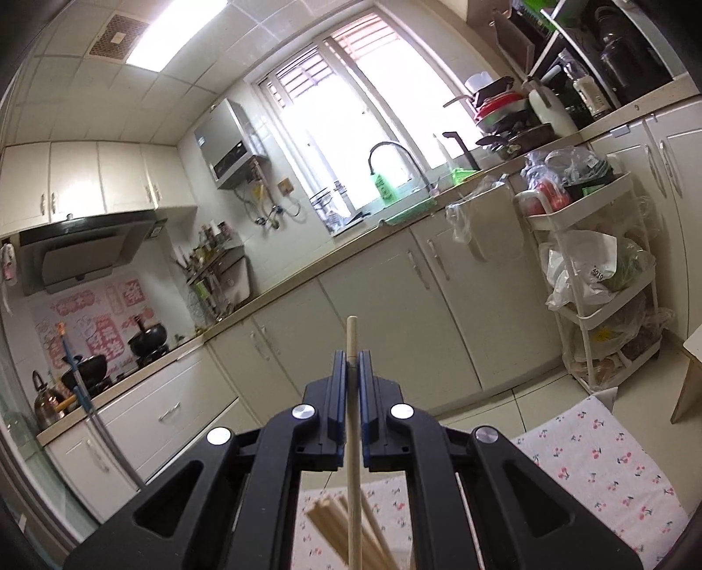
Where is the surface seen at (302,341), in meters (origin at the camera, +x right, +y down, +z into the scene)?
(-0.200, 0.189, 1.055)

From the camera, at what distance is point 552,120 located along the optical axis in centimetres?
64.3

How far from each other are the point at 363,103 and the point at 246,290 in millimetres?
1346

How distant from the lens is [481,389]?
2.950ft

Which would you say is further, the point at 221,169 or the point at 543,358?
the point at 221,169

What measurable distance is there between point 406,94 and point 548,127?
93.1 cm

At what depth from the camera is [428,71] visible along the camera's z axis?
114.0cm

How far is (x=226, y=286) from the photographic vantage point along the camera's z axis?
63.61 inches

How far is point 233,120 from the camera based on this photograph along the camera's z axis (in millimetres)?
1262

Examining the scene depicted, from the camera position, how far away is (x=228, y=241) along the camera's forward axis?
1.54m

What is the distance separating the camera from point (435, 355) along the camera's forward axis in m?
0.92

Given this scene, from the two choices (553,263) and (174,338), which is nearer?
(553,263)

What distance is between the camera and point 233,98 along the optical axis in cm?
141.3

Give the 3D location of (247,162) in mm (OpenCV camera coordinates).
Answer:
(-600, -749, 1320)

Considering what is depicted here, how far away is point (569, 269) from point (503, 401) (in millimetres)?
591

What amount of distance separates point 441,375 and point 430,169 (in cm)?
104.5

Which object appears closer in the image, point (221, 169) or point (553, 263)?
point (553, 263)
